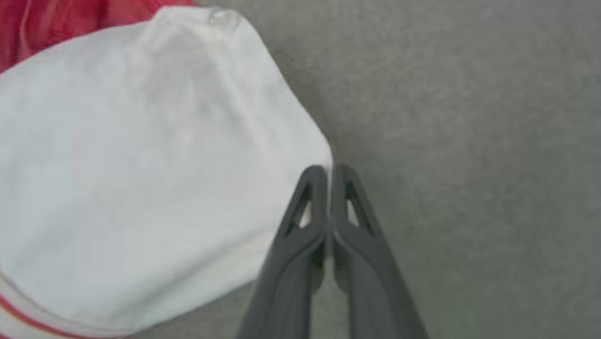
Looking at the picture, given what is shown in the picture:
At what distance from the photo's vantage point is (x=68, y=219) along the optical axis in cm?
15.4

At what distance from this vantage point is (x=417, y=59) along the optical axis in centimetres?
14.8

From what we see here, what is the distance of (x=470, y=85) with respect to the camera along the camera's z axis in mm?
141

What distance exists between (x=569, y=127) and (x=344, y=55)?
3.44 inches

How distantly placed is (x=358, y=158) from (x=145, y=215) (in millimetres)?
84

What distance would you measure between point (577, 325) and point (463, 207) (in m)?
0.052

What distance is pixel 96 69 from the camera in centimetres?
15.9

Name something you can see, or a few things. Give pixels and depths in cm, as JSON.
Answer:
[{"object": "shirt", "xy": [96, 152], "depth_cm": 15.5}]

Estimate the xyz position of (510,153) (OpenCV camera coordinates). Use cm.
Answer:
(7.5, -0.6, 13.3)

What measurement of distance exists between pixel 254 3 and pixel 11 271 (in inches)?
5.79

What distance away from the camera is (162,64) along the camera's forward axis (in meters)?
0.155

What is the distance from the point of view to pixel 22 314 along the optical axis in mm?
152

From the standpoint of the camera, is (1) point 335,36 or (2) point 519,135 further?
(1) point 335,36

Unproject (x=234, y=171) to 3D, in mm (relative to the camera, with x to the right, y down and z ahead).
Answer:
(-24, 0, 144)

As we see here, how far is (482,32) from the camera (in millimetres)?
142

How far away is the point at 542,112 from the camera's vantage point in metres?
0.132

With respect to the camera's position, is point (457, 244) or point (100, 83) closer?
point (457, 244)

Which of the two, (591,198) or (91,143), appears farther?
(91,143)
